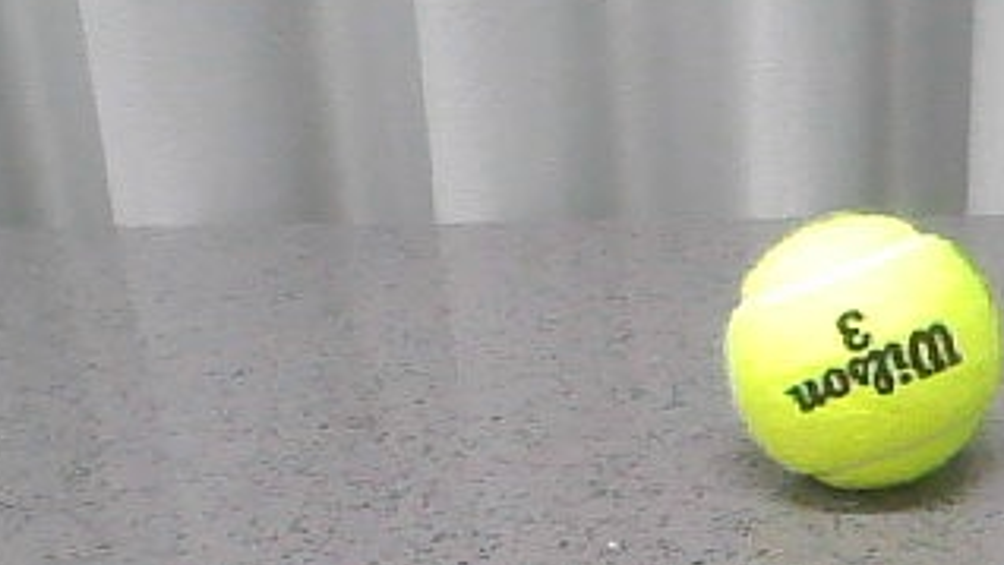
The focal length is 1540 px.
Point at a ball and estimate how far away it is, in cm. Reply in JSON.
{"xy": [863, 336], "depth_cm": 37.5}
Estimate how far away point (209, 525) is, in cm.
41.2
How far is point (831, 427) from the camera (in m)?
0.382
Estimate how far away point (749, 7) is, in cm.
64.3
